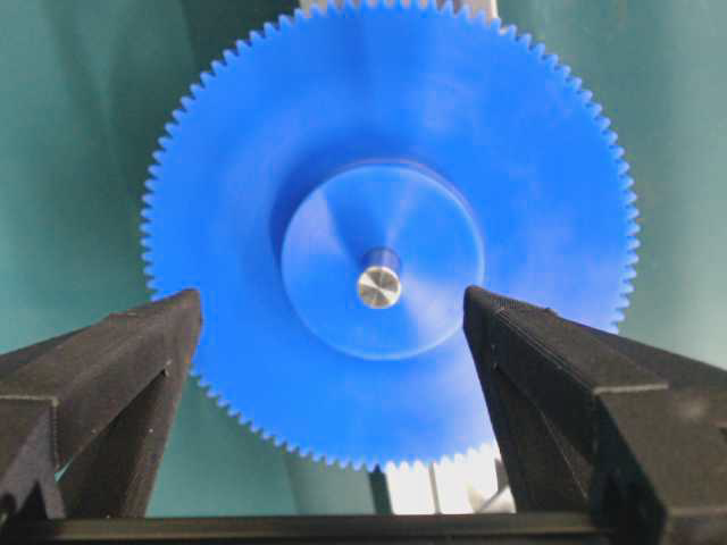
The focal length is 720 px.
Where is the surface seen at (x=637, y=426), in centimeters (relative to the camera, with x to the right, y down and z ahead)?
(3.4, 1.9, 8.6)

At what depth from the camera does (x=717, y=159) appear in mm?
258

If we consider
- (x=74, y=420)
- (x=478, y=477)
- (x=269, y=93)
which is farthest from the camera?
(x=478, y=477)

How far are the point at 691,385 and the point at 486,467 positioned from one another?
0.18 meters

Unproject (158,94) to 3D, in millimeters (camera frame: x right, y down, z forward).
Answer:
(-69, -63, 261)

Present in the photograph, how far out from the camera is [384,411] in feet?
0.78

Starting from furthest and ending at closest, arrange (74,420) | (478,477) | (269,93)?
1. (478,477)
2. (269,93)
3. (74,420)

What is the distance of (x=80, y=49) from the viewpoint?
25.8 cm

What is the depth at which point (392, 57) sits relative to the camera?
0.20m

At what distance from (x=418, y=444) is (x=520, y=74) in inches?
4.78

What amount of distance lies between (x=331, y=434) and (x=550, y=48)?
15.2cm

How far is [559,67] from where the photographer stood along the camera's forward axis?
0.20m

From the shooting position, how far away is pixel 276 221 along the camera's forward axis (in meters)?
0.22

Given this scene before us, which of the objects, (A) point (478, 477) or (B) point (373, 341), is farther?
(A) point (478, 477)

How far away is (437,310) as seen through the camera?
21.5 centimetres

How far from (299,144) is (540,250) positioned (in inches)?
3.10

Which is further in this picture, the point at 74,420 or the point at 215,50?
the point at 215,50

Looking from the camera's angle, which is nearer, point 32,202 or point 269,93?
point 269,93

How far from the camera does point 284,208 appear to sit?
0.718 ft

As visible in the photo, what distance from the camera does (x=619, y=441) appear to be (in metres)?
0.09

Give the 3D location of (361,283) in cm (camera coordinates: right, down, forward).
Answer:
(0.3, 0.4, 19.4)

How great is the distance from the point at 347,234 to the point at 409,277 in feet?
0.07

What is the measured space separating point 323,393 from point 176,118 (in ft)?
0.32
